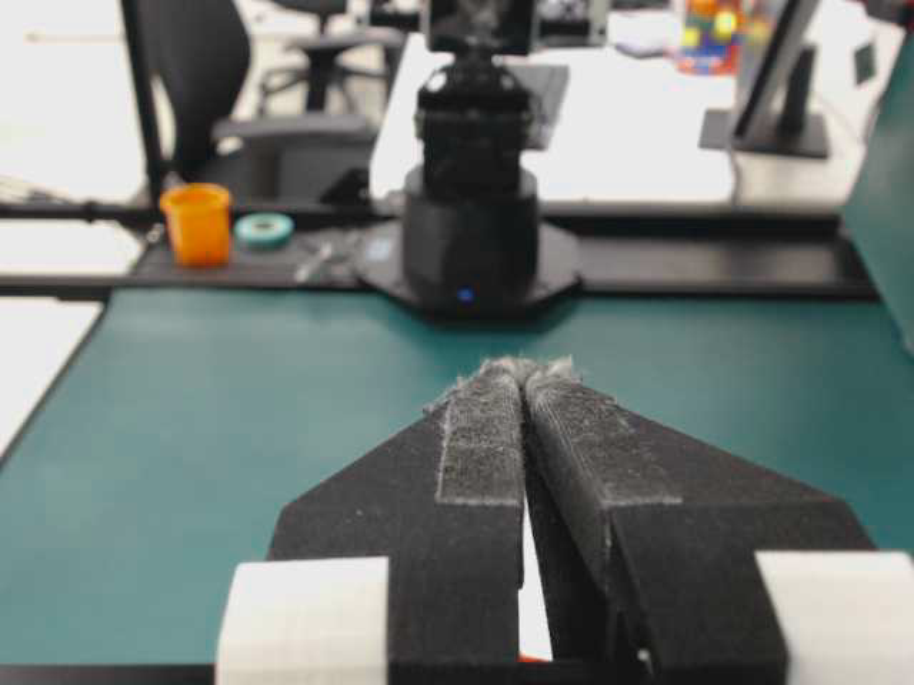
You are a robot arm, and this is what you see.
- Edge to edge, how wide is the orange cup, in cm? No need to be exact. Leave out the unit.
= 6
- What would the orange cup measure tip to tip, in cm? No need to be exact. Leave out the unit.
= 8
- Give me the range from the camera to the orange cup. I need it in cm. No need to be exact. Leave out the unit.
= 86
